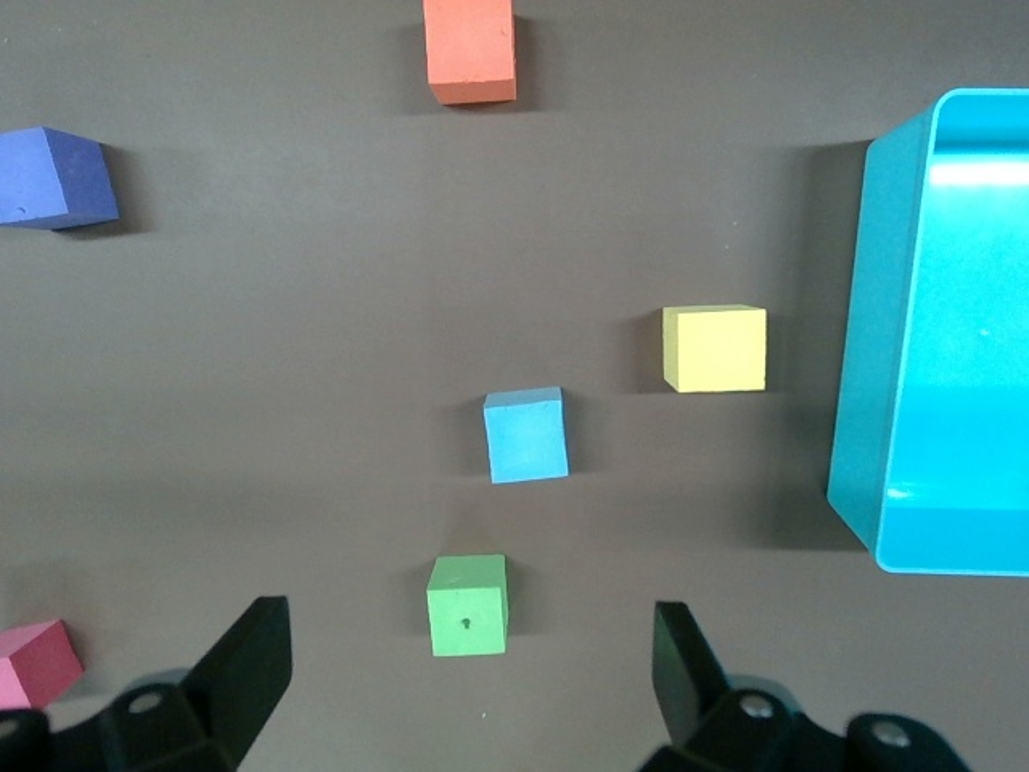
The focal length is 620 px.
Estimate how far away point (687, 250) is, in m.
0.502
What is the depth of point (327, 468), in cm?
55.2
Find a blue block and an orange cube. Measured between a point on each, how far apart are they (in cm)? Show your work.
Blue block: at (523, 418), depth ~ 47.3 cm
Orange cube: at (470, 32), depth ~ 41.6 cm
Gap in the image plane ~ 26.5 cm
Depth gap = 47.3 - 41.6 = 5.7 cm
Straight-line distance = sqrt(gap in the image plane**2 + depth gap**2) = sqrt(26.5**2 + 5.7**2) = 27.1 cm
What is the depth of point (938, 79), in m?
0.470
